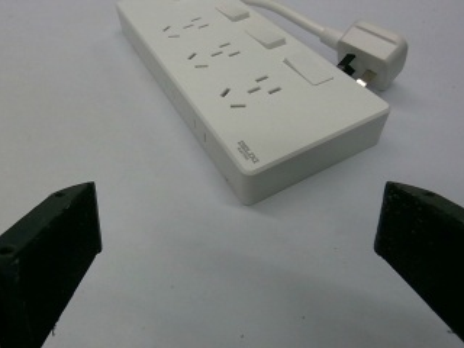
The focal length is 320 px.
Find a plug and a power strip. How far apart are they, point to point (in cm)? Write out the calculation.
Plug: pixel (376, 47), depth ≈ 17.6 cm
Power strip: pixel (280, 115), depth ≈ 15.9 cm
Gap in the image plane ≈ 7.1 cm
Depth gap = 17.6 - 15.9 = 1.7 cm
Distance = √(gap in the image plane² + depth gap²) = √(7.1² + 1.7²) = 7.3 cm
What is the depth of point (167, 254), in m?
0.14
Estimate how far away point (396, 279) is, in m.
0.13
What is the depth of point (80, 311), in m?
0.13
